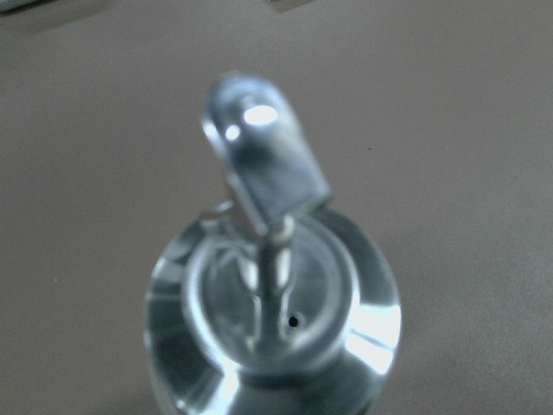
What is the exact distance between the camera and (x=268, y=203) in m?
0.20

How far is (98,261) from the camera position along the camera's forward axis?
26.5 cm

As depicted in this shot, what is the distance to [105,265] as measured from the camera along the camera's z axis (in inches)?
10.34

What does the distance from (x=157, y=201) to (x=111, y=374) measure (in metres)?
0.12

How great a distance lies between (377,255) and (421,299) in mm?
37

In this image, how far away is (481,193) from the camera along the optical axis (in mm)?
281

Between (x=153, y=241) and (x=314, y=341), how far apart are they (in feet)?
0.44

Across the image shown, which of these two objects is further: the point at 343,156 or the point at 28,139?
the point at 28,139

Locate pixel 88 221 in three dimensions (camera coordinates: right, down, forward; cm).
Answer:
(-13.3, 1.1, 28.1)

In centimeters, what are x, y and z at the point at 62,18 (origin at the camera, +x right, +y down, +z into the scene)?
(-21.8, -19.0, 40.3)

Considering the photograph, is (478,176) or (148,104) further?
(148,104)

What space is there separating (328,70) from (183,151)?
0.479ft

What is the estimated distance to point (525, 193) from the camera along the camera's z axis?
27.9cm

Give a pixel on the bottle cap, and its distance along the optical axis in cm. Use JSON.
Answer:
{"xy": [276, 303], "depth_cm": 20.6}

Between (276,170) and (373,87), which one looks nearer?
(276,170)

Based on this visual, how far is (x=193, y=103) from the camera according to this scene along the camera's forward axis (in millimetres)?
336

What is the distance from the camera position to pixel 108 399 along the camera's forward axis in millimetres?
221

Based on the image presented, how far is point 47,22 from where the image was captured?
0.40 meters
